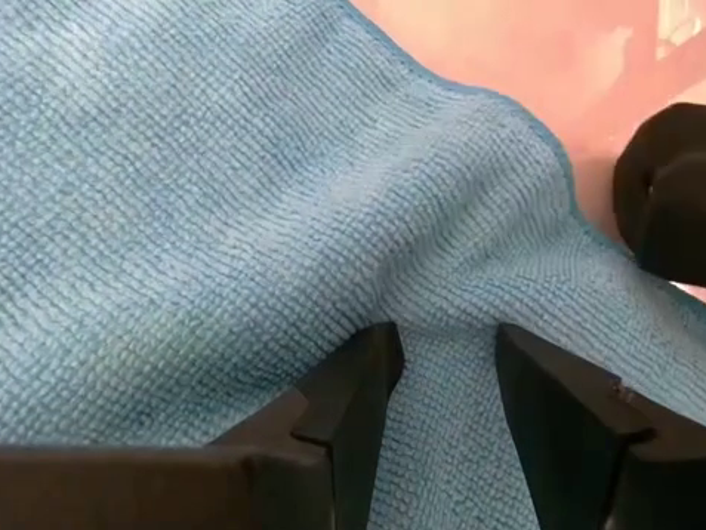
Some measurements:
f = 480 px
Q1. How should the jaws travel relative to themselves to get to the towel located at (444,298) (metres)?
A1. 0.001 right, 0.013 up and 0.002 forward

